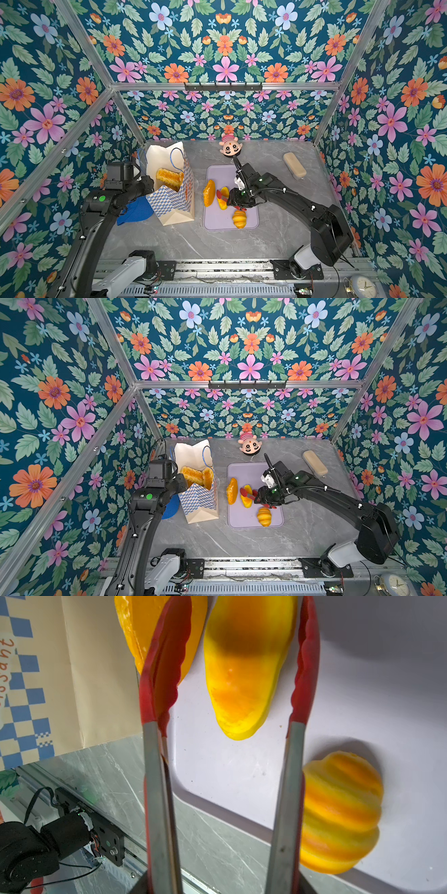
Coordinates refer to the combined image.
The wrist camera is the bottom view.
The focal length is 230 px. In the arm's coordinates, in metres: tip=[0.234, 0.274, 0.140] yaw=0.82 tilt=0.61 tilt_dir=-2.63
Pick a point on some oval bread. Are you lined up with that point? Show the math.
Oval bread: at (247, 659)
Going straight down, the gripper lands at: (299, 776)
Offset right in the image ≈ -0.030 m
Offset up in the image ≈ 0.087 m
Image right, in the arm's axes = (cos(yaw), sin(yaw)) = (cos(0.82), sin(0.82)) = (0.682, 0.731)
Image up, in the arm's axes = (-sin(yaw), cos(yaw)) = (-0.731, 0.682)
Move = offset right * image right + offset up * image up = -0.030 * (0.682, 0.731) + 0.087 * (-0.731, 0.682) = (-0.084, 0.037) m
Goal = tip + move = (0.234, 0.274) + (-0.084, 0.037) = (0.150, 0.311) m
Distance to move = sqrt((-0.084)^2 + 0.037^2) = 0.092 m
Lined up (within 0.02 m)? 0.092 >= 0.02, so no
